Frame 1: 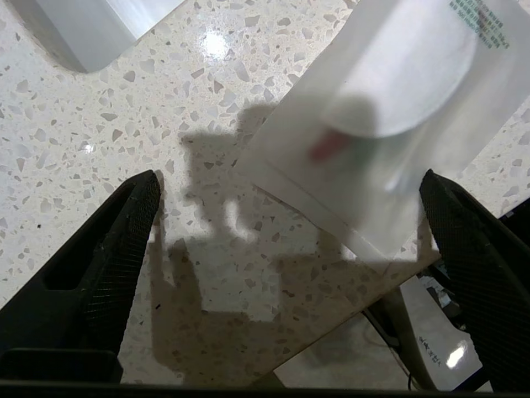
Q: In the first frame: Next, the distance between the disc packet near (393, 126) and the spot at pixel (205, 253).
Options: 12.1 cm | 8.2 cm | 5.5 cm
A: 8.2 cm
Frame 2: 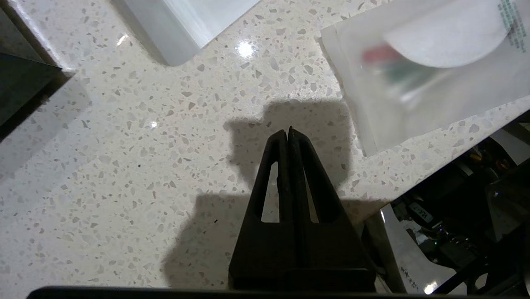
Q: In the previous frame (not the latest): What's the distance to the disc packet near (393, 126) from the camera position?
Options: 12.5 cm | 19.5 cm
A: 12.5 cm
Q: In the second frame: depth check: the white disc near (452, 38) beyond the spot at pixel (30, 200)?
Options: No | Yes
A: No
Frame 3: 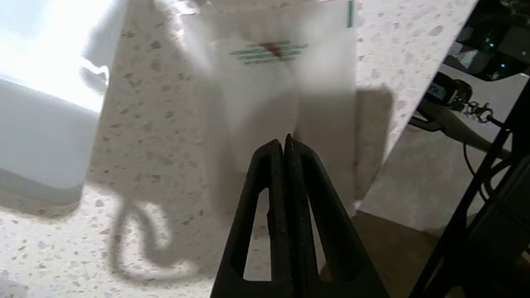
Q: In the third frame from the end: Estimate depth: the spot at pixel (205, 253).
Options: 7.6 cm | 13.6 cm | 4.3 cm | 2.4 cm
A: 13.6 cm
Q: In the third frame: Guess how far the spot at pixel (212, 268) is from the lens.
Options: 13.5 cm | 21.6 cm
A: 21.6 cm
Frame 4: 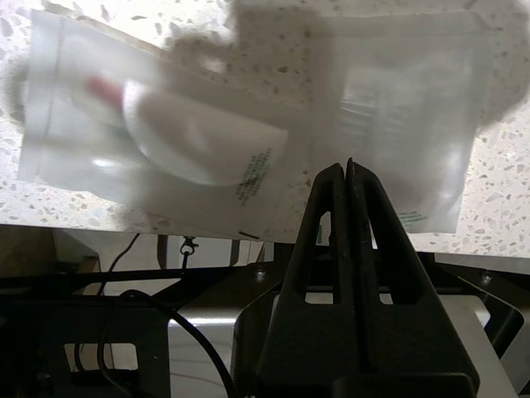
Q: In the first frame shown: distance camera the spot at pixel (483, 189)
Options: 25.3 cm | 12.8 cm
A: 12.8 cm
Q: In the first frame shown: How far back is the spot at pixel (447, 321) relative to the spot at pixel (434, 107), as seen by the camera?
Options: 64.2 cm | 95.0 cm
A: 64.2 cm
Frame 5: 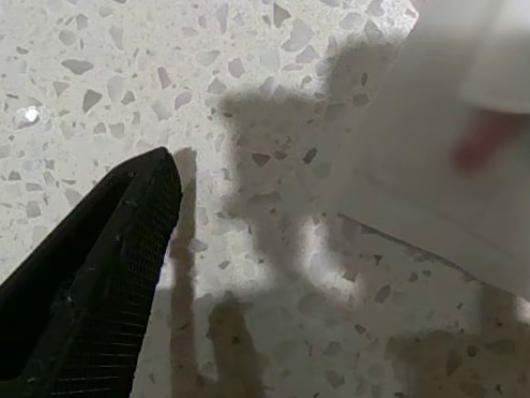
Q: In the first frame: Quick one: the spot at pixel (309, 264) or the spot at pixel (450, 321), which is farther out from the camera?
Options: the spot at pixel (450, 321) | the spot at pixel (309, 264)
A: the spot at pixel (450, 321)
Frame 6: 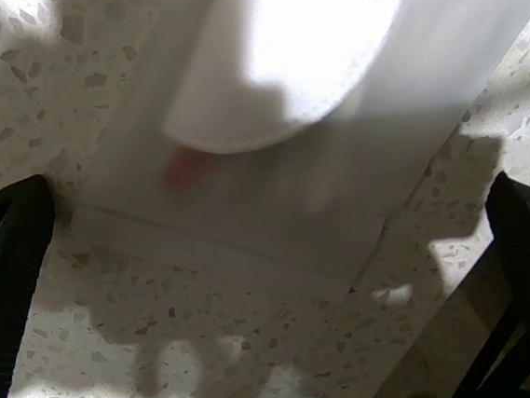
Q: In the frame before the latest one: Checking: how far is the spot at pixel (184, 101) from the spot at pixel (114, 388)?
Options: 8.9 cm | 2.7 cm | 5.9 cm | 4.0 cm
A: 5.9 cm
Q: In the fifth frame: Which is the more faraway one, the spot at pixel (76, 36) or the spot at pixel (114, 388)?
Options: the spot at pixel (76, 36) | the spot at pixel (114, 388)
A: the spot at pixel (76, 36)
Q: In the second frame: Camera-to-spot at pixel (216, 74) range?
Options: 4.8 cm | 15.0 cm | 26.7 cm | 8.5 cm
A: 15.0 cm
